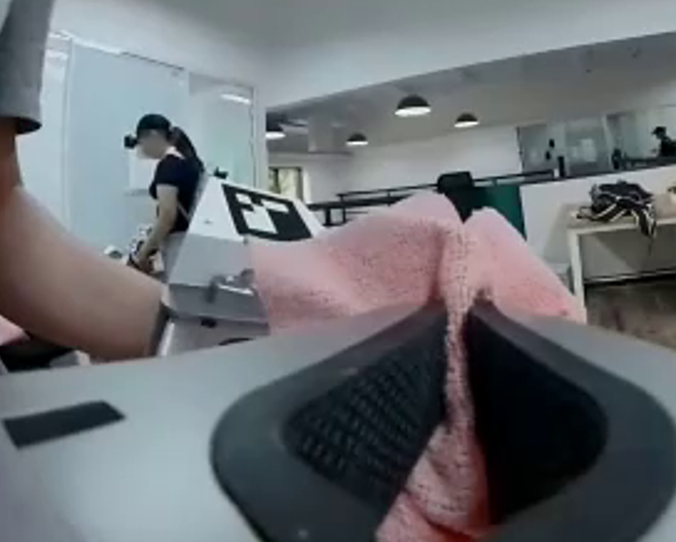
Seen from the camera, pixel [523, 93] lies at a depth of 3.87 meters.
The distance between the lens and pixel [398, 150] is 4.93 meters.
Of the two, pixel [634, 259] and pixel [132, 93], the farther is pixel [132, 93].
In this image, the depth of pixel [125, 100] is roughly 3.00 meters.
The vector from pixel [523, 93] to pixel [398, 150] has a length of 1.87 meters.
